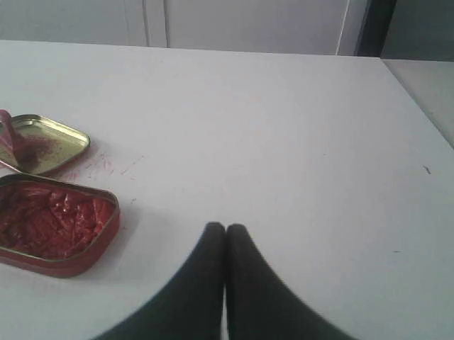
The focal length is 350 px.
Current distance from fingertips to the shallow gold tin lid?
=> 38.3 centimetres
